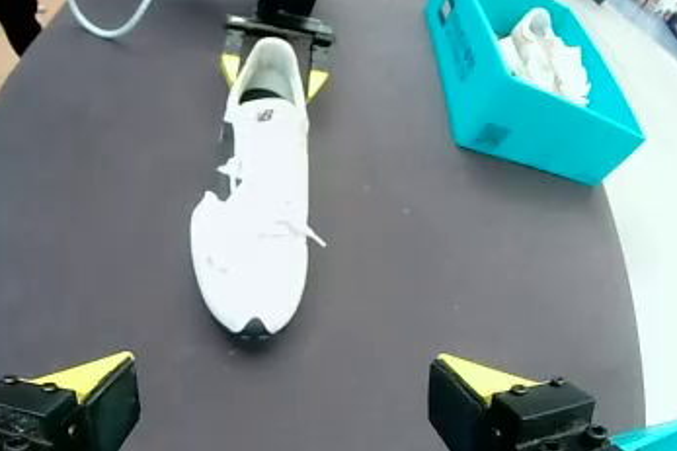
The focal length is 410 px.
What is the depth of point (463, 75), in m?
0.531
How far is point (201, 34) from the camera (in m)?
0.560
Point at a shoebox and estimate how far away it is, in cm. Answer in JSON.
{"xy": [523, 123], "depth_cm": 47.3}
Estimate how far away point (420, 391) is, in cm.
36.2
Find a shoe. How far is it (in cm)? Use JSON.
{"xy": [250, 231], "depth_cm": 33.9}
